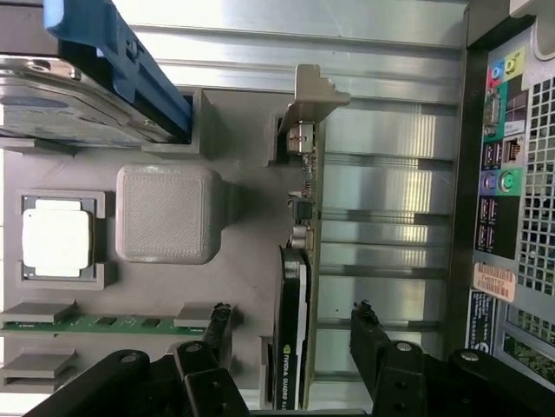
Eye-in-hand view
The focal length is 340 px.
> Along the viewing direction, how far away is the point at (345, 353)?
25.0 centimetres
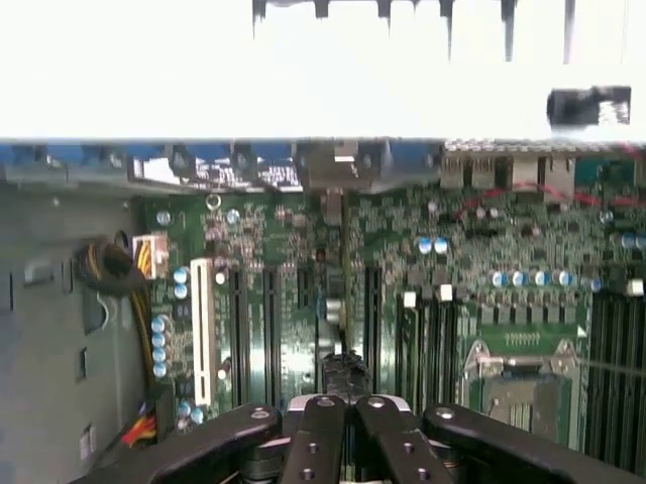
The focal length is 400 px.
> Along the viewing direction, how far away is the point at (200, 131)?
8.7 centimetres
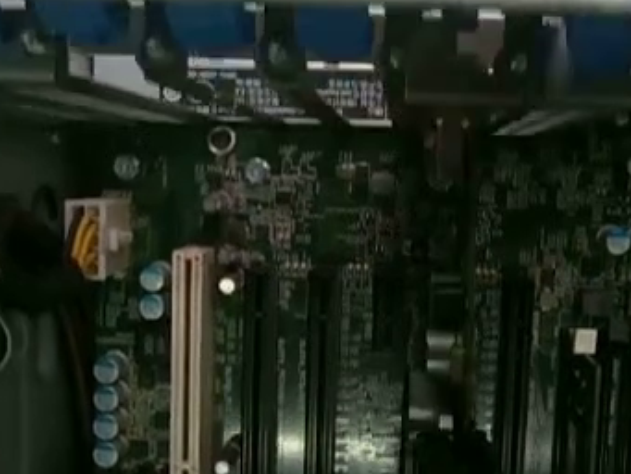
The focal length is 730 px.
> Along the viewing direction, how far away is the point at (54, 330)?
23.5 centimetres
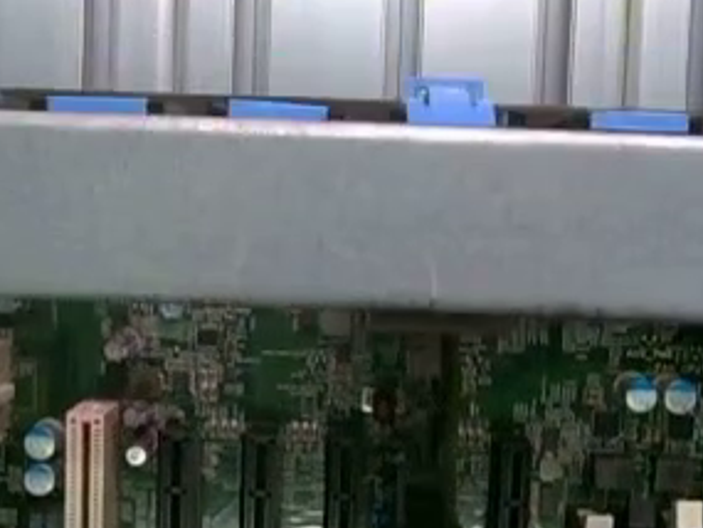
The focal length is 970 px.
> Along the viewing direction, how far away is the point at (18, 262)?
8.8 centimetres
